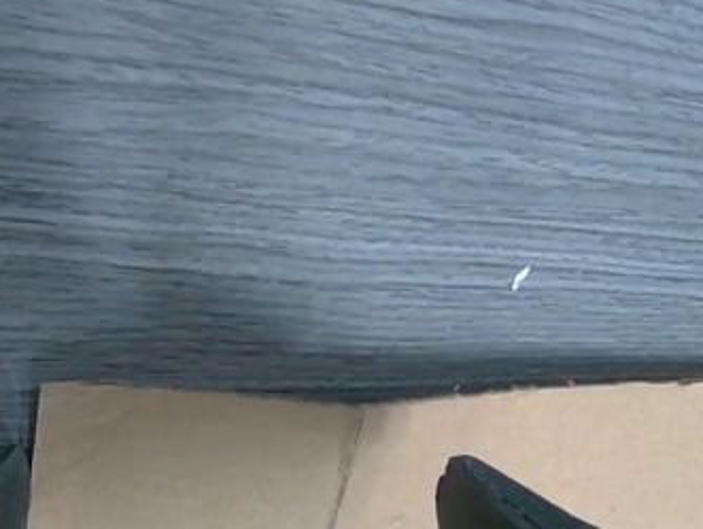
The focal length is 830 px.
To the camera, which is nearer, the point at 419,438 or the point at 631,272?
the point at 419,438

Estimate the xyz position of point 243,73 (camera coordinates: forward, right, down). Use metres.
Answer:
(0.147, -0.019, -0.033)

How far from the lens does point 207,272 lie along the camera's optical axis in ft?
0.500

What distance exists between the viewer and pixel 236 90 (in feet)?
0.481

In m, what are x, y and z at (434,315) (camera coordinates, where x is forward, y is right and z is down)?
(0.184, 0.017, 0.011)

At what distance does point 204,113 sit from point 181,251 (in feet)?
0.080

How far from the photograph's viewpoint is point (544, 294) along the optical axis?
0.200m

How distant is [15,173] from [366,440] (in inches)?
3.56

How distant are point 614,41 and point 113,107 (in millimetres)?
110

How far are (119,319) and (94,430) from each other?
2.1 centimetres

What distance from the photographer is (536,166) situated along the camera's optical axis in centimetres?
18.8

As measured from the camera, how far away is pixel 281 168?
155mm

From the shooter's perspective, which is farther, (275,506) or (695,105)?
(695,105)

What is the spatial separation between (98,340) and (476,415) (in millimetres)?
90

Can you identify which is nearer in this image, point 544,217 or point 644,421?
point 544,217

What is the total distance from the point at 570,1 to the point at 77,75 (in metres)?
0.102

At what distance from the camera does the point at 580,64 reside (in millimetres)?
187

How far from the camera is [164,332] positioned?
0.151 metres

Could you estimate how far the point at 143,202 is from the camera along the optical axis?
143 mm

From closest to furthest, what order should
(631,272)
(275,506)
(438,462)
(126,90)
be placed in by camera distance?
1. (126,90)
2. (275,506)
3. (438,462)
4. (631,272)

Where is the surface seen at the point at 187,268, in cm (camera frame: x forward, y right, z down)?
(15.0, -3.0, 0.1)

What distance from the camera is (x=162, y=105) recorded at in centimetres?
14.0

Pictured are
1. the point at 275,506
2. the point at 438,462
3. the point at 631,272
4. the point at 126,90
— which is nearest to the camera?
the point at 126,90
